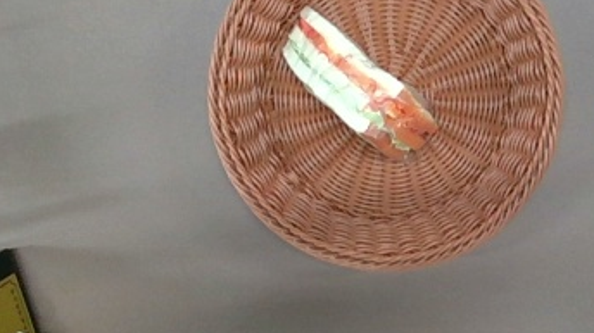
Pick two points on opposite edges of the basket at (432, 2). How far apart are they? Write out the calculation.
Real span ~ 29.1 cm
Opposite edges: (209, 90), (562, 90)
Span in the image = 562 - 209 = 353 px
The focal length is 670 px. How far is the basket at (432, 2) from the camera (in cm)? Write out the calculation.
Depth = focal length * real span / span in the image = 670 * 29.1 / 353 = 55.2 cm
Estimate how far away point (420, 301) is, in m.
0.654
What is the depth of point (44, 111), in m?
0.610
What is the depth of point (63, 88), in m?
0.605
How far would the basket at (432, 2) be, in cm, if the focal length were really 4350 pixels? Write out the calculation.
Depth = focal length * real span / span in the image = 4350 * 29.1 / 353 = 358.6 cm
